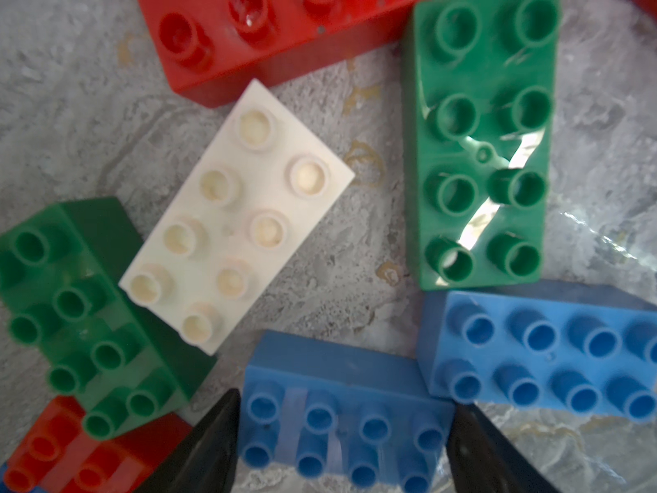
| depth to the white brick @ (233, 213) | 71 mm |
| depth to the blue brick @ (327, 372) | 84 mm |
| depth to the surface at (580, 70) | 74 mm |
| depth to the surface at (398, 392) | 81 mm |
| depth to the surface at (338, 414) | 82 mm |
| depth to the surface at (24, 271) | 80 mm |
